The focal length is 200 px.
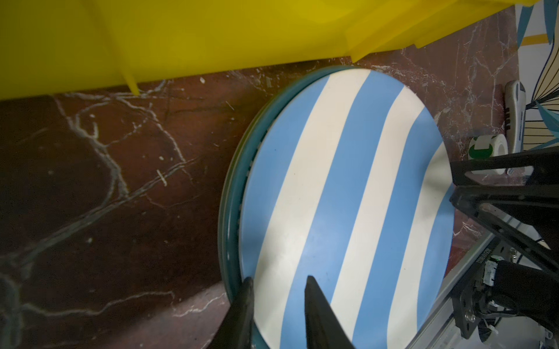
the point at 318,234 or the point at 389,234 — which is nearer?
the point at 318,234

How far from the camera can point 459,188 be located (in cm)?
15.2

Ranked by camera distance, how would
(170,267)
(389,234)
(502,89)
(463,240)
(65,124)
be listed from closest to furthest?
(65,124)
(170,267)
(389,234)
(463,240)
(502,89)

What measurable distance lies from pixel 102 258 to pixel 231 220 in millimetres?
67

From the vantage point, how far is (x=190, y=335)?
0.386ft

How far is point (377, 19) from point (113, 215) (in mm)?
167

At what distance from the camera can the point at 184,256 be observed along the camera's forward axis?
0.115 m

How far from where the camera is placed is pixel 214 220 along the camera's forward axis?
123 mm

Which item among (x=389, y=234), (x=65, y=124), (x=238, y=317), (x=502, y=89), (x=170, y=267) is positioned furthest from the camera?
(x=502, y=89)

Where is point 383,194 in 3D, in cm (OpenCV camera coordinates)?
(8.2, 1.5, 15.5)

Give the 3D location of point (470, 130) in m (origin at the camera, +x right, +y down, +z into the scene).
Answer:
(0.287, -0.061, 0.292)

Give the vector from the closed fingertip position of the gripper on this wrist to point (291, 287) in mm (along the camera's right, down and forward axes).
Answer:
(8, 14, 25)

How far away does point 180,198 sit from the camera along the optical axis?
0.114 m

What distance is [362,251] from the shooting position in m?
0.146

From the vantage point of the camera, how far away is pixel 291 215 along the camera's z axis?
0.393 feet

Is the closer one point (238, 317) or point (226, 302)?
point (238, 317)

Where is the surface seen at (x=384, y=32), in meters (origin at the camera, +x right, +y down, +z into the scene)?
(0.067, -0.085, 0.125)

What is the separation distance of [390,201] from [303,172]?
0.280ft

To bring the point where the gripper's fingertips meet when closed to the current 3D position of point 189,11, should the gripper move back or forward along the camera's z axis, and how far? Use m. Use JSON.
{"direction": "back", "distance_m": 0.036}

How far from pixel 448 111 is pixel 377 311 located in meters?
0.255

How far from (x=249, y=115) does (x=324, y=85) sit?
51 millimetres

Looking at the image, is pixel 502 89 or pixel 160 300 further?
pixel 502 89

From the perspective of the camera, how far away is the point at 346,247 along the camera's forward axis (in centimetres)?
13.9

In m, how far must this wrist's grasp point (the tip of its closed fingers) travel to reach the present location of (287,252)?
0.026

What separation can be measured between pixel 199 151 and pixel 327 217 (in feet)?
0.298

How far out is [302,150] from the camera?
0.397ft

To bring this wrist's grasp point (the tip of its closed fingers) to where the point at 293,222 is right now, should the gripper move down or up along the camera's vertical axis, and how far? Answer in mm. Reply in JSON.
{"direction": "up", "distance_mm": 23}
